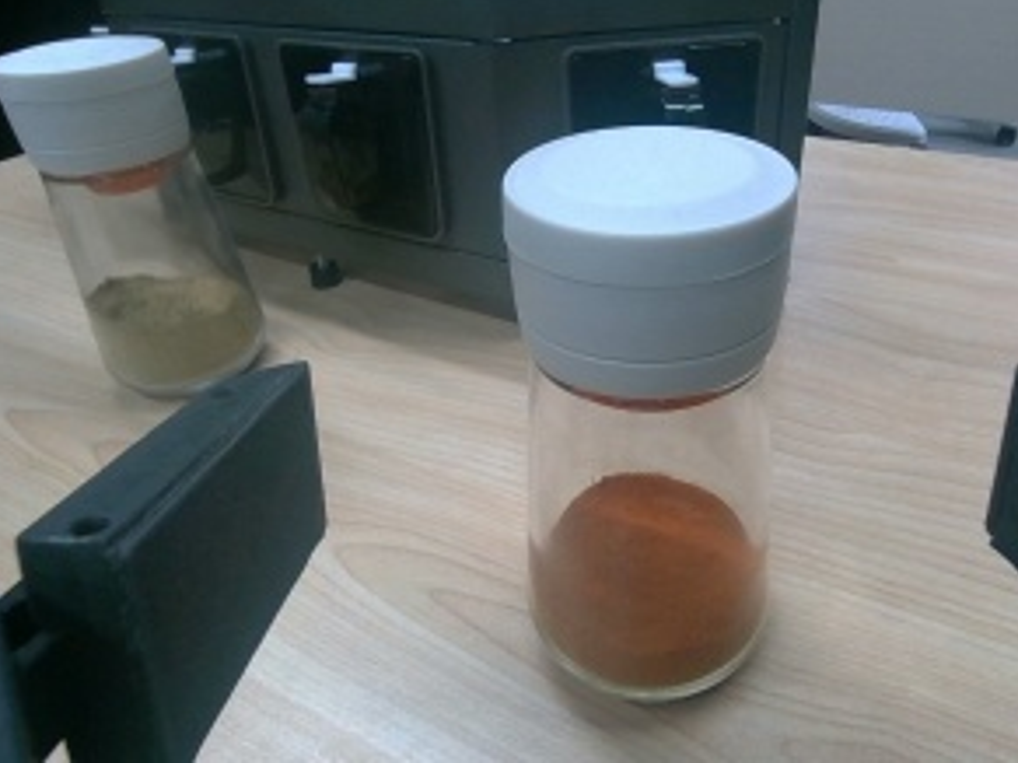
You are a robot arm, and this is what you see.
The width across the jar seen at (645, 208) works out to 4.9 centimeters.
End to end, the jar seen at (645, 208) spans about 12.9 centimeters.
Seen from the camera, the jar seen at (645, 208) lies at a depth of 12.4 centimeters.
